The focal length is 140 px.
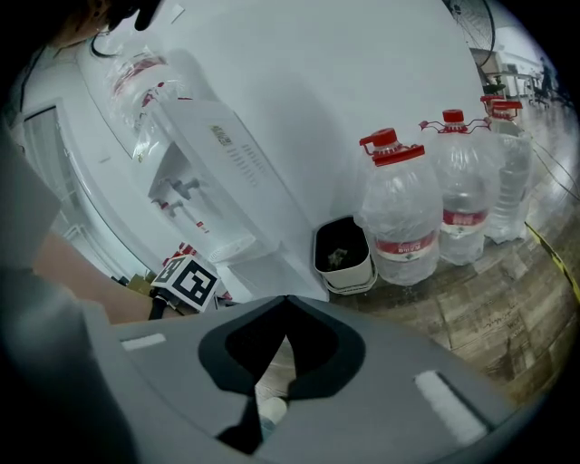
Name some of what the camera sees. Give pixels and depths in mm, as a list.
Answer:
- black-lined waste bin (342,250): 519 mm

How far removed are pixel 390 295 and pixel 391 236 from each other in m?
0.29

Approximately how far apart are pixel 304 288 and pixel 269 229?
0.38 m

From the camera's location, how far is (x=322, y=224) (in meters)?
0.62

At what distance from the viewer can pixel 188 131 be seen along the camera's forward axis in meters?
0.20

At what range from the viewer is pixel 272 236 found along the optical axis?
0.35m

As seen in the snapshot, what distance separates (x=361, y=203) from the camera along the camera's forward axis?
32.4cm

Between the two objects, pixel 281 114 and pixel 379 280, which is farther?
pixel 379 280

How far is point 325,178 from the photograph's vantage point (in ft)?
1.60

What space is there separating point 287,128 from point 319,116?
11.0 cm

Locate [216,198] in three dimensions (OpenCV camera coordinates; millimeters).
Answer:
(-178, -77, 307)

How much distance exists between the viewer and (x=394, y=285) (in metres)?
0.44

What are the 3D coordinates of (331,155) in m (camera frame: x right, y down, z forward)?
(0.144, -0.256, 0.430)

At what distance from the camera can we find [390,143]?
9.57 inches

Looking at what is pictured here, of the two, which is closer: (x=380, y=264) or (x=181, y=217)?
(x=181, y=217)

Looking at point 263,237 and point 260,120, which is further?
point 260,120

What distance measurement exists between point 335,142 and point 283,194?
0.839ft

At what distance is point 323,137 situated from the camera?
1.308 feet
